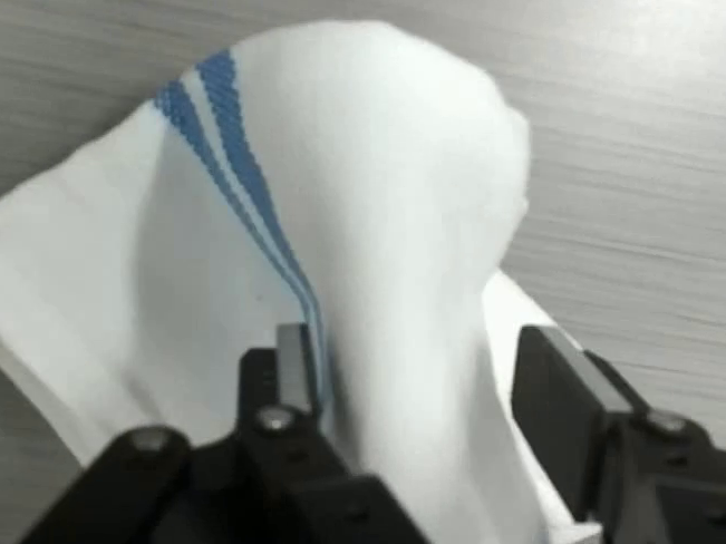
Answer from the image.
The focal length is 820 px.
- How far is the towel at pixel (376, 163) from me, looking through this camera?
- 15.9 cm or so.
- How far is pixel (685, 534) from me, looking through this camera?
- 10.0 cm or so.
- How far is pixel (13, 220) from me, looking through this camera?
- 18.2 cm or so.
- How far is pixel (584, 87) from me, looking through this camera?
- 23.4 cm or so.
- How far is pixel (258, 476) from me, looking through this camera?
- 11.1 cm or so.
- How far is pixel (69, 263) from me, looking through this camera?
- 18.5 cm or so.
